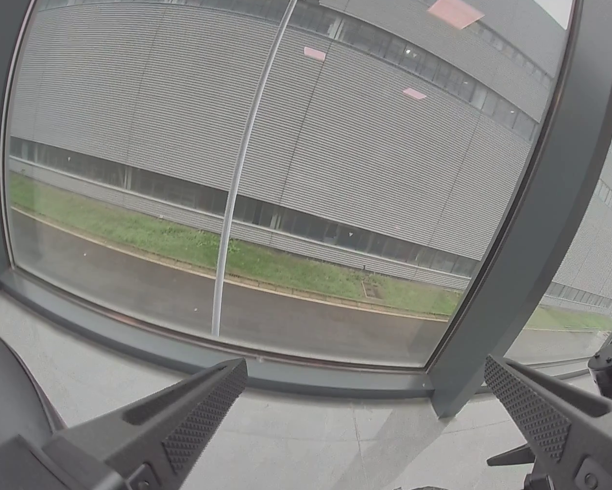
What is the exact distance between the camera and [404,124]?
46.0 centimetres

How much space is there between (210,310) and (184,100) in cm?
47.0

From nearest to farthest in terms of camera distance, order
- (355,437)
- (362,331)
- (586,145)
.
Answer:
(586,145)
(355,437)
(362,331)

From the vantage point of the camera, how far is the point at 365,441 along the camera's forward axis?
0.505 meters

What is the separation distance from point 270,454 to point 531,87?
40.23 inches

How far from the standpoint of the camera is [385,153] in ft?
1.590

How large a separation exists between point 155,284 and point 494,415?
105.6 cm

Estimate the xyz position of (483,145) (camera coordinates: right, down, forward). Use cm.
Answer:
(39.5, -23.0, 46.0)

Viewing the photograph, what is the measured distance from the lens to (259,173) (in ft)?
1.669

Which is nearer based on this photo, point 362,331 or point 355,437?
point 355,437

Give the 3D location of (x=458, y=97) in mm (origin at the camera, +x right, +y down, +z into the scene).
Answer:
(311, -318, 425)

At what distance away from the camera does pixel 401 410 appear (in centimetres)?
59.5

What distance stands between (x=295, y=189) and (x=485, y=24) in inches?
22.47

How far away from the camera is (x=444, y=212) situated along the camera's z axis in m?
0.526

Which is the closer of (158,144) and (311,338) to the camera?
(158,144)

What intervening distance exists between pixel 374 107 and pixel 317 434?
2.361 feet

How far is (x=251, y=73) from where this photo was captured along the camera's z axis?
0.435m

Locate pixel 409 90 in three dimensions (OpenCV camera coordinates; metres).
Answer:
(0.197, -0.315, 0.431)

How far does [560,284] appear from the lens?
23.83 inches

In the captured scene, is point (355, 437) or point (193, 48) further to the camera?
point (355, 437)

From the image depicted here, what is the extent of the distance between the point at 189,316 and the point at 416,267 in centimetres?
58.1

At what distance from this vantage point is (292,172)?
0.507m

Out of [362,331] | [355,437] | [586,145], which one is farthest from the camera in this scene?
[362,331]
